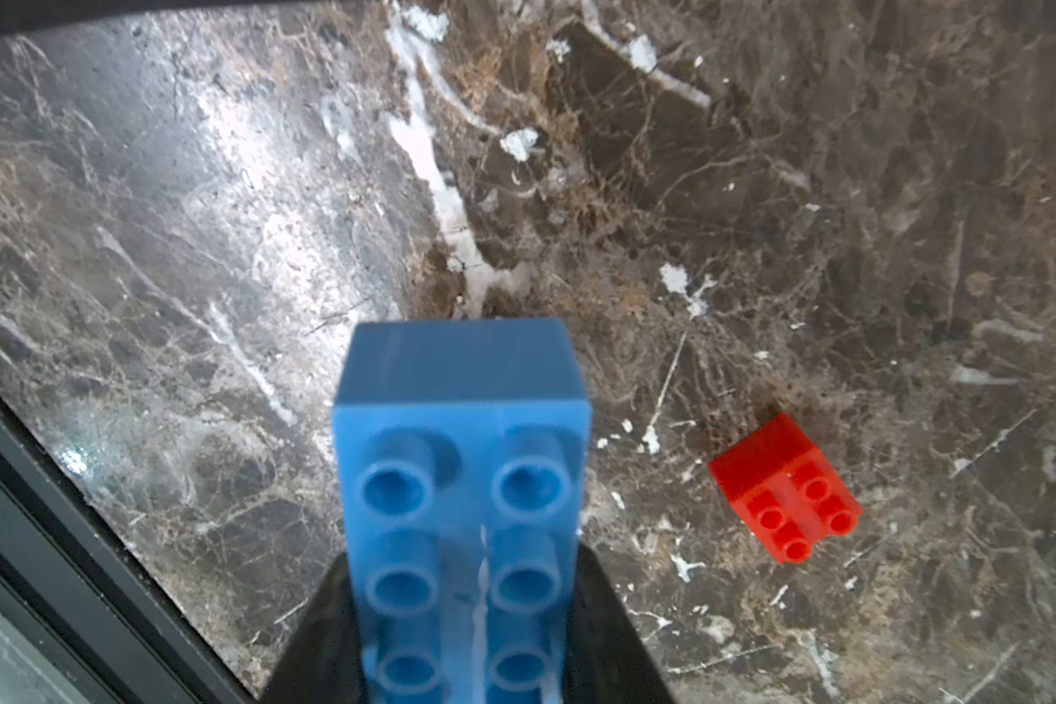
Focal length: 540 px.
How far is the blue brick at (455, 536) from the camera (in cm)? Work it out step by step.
True size ≈ 3.1 cm
Endpoints: (347, 540), (577, 533)
Size in pixels = √((577 − 347)² + (540 − 533)²) = 230 px
Distance from the camera = focal length × true size ÷ size in pixels = 540 × 3.1 ÷ 230 = 7.3 cm
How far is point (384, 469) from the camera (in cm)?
6.6
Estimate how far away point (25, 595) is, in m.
0.212
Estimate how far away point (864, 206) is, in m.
0.163
